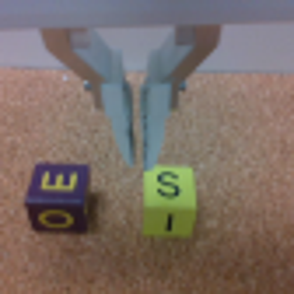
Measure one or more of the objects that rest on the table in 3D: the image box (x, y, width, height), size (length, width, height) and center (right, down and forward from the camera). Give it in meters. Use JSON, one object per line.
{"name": "purple letter cube", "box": [24, 164, 67, 67], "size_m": [0.037, 0.033, 0.035], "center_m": [-0.057, 0.036, 0.249]}
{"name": "yellow letter cube", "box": [144, 164, 52, 74], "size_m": [0.036, 0.034, 0.034], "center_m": [0.014, 0.038, 0.252]}

